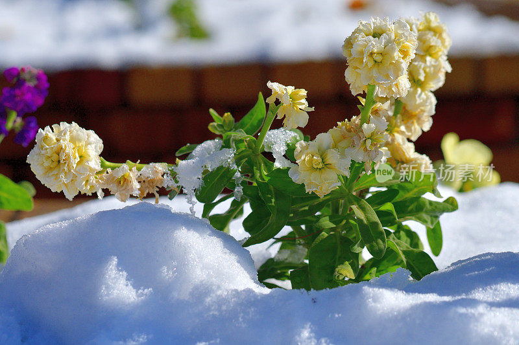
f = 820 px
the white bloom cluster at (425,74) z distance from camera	66 cm
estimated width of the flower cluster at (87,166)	5 cm
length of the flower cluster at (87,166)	10 cm
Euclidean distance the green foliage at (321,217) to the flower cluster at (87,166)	18 cm
